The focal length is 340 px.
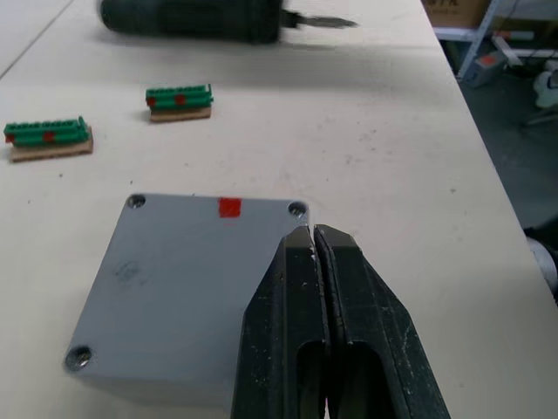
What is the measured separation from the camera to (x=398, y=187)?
225mm

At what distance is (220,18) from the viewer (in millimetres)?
303

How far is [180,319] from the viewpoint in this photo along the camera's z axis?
115mm

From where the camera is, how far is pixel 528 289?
0.611 ft

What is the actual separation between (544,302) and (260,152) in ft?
0.62

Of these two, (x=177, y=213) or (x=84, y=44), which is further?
(x=84, y=44)

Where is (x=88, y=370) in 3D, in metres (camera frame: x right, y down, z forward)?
(-0.059, 0.050, 0.105)

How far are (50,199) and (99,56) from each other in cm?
16.2

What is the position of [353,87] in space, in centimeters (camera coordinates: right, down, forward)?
(6.3, -10.2, 29.1)

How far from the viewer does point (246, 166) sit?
22.9 centimetres

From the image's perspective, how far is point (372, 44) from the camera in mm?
336

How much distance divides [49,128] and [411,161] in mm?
243

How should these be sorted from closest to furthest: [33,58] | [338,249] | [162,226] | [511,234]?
[338,249] → [162,226] → [511,234] → [33,58]

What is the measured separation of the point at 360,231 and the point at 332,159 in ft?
0.20

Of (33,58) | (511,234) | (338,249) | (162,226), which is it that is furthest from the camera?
(33,58)

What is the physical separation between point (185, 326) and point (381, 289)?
73 mm

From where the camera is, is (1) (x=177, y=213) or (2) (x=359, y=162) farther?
(2) (x=359, y=162)

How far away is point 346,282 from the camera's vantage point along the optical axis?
68 mm

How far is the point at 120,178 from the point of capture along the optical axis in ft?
0.71

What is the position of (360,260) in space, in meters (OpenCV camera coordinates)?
(0.017, 0.011, 0.073)

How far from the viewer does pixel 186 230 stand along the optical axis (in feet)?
0.45

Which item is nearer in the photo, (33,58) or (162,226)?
(162,226)

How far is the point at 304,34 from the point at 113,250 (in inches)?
11.39
